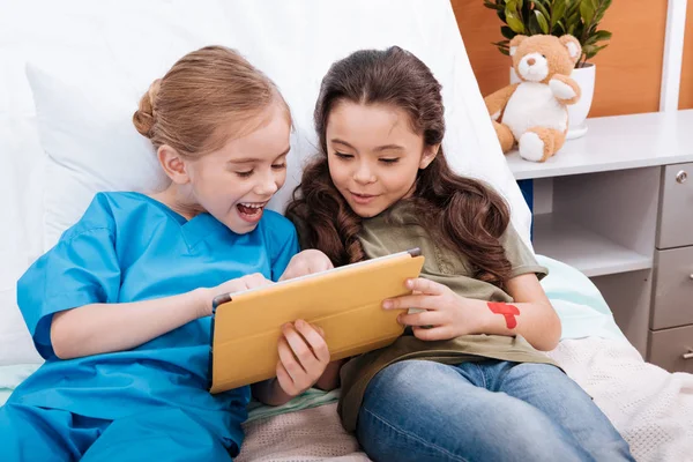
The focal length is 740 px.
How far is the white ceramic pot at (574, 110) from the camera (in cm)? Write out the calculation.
Opposite edges: (510, 83), (595, 83)
True size: about 21.8 cm
Size in the image = 595 - 510 = 85 px
Distance from the camera = focal length * true size / size in the image = 740 * 21.8 / 85 = 189.8 cm
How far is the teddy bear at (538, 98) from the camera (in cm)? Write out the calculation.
Opposite edges: (536, 34), (535, 162)
True size: about 30.2 cm
Size in the image = sqrt((536 - 535)^2 + (162 - 34)^2) = 128 px
Distance from the camera = focal length * true size / size in the image = 740 * 30.2 / 128 = 174.6 cm
